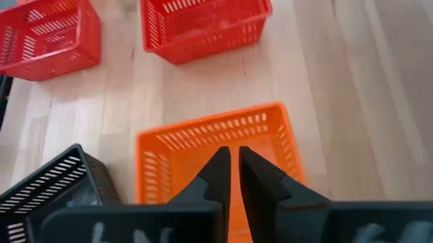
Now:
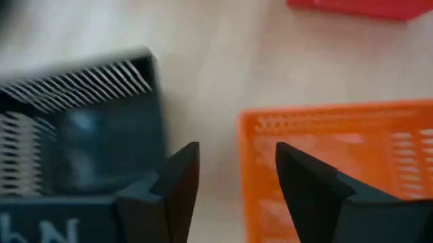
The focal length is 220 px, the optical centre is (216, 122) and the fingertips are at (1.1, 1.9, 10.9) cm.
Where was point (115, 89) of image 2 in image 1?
[65, 178]
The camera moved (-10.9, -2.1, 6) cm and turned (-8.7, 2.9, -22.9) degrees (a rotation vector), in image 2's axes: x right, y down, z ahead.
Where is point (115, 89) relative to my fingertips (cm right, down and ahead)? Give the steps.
In image 1: (65, 178)
Lens distortion: small
Without the rotation = (65, 178) rotated by (8.7, -2.9, 22.9) degrees = (46, 79)
Parallax in x = 46 − 115 = -69 px
Pixels from centre = 46 − 216 = -170 px
Depth = (focal length × move right − pixels from centre × move ahead) ÷ parallax = (220 × (-10.9) − (-170) × 6) ÷ (-69) = (-2398 − (-1020)) ÷ (-69) = -1378 ÷ (-69) = 20.0 cm
Right of the camera = (x − centre x) × depth ÷ focal length = (115 − 216) × 20.0 ÷ 220 = -9.2 cm
Down from the camera = (y − centre y) × depth ÷ focal length = (89 − 122) × 20.0 ÷ 220 = -3.0 cm
Offset = (right, down, depth) − fingertips = (-9.2, -3.0, 20.0) − (1.1, 1.9, 10.9) = (-10.3, -4.9, 9.1) cm
Between the fingers? no
